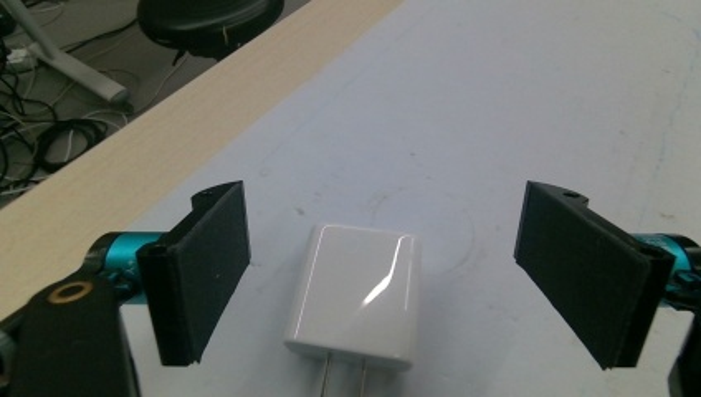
[request] Pick the farther one: the spot at (10,174) or the charger at (356,293).
[reply] the spot at (10,174)
[request] Tell me how far it is between the spot at (500,35) and the charger at (356,293). Answer in inches.
[reply] 9.1 inches
[request] Determine whether the spot at (290,368) or the spot at (109,141) is closer to the camera.
[reply] the spot at (290,368)
[request] How far into the scene is the spot at (500,35), counting from the camera, in inches?
[reply] 10.4 inches
[request] Give the depth of the spot at (481,80) relative to the camera. Answer in inches.
[reply] 9.3 inches
[request] What is the depth value of the spot at (76,207), in inches?
[reply] 7.7 inches
[request] What's the camera's distance to the spot at (599,182), in inches?
[reply] 7.4 inches
[request] If you measured straight from the spot at (481,80) to the spot at (109,141) with a ruler, what would you get, in inches?
[reply] 9.8 inches
